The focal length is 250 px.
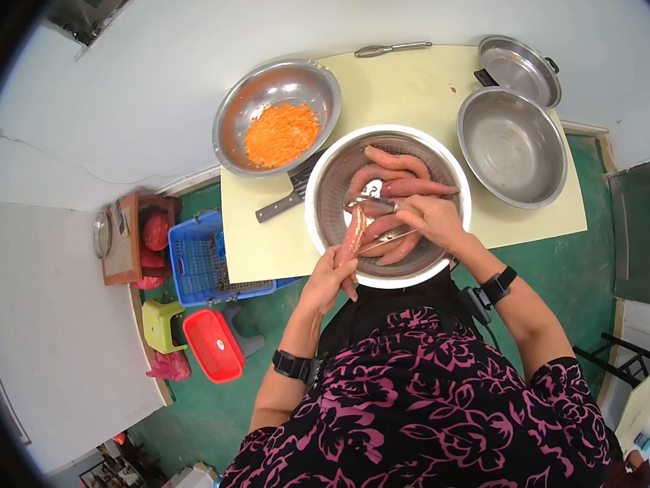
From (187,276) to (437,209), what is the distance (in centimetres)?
124.0

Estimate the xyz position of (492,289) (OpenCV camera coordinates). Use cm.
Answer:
(25.1, 6.9, 31.2)

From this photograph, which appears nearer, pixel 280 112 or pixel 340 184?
pixel 340 184

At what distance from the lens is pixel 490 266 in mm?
311

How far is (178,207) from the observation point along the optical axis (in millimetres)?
1464

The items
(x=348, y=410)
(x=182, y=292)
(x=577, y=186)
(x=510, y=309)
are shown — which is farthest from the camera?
(x=182, y=292)

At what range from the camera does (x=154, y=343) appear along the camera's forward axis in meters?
1.305

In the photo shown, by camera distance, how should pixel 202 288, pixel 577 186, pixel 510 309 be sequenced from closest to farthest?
pixel 510 309 < pixel 577 186 < pixel 202 288

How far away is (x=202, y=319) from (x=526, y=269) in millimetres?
1755

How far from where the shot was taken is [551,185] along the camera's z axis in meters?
0.385

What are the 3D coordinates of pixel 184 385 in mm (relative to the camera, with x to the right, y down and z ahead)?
(-1133, 1078, 1495)

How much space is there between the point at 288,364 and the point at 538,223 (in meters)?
0.632

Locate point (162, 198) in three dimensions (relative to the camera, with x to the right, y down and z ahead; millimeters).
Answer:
(-1094, -296, 1392)

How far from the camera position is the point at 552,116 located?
1.345 ft

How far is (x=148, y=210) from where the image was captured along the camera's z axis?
1.249 meters

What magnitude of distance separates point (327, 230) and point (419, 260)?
189mm

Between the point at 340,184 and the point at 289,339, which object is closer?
the point at 289,339

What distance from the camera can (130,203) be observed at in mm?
1106

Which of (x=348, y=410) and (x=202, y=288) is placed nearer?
(x=348, y=410)

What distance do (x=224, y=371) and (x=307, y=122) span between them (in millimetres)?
1188

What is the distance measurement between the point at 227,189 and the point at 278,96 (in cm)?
27.4

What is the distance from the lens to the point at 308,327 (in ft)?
1.168

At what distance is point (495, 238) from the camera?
1.617 ft
